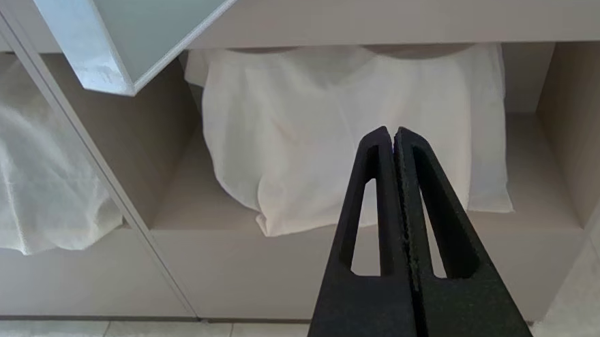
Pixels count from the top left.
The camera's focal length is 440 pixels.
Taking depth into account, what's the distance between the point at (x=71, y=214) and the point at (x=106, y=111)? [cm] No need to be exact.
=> It comes to 27 centimeters.
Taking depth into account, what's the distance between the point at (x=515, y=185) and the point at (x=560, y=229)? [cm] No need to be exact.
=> It comes to 12 centimeters.
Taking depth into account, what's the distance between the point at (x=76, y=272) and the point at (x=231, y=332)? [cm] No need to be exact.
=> It comes to 39 centimeters.
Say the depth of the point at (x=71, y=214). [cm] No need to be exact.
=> Close to 92 centimeters.
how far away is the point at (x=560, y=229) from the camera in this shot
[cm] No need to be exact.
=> It's about 76 centimeters away.
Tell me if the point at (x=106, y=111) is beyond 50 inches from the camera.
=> no
